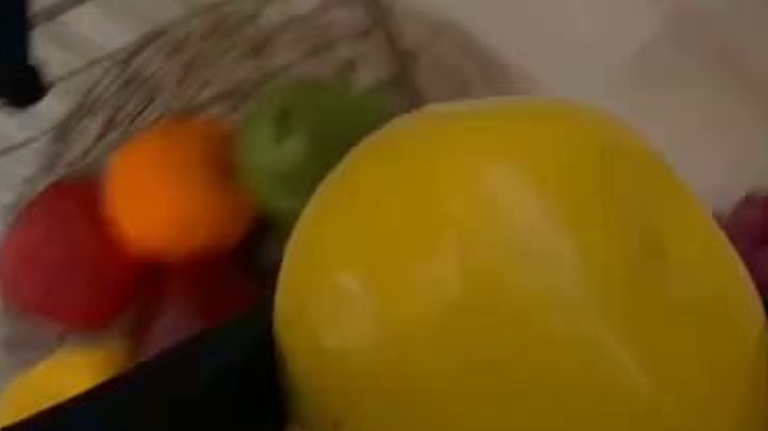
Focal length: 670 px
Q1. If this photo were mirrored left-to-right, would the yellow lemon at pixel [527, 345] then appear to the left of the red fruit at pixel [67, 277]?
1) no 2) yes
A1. 2

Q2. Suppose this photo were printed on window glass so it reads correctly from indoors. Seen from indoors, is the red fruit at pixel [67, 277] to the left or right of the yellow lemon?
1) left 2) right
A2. 1

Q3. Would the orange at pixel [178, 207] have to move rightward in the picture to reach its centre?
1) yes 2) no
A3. 1

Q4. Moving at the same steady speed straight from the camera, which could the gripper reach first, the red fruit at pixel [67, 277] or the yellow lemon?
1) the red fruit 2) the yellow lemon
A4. 2

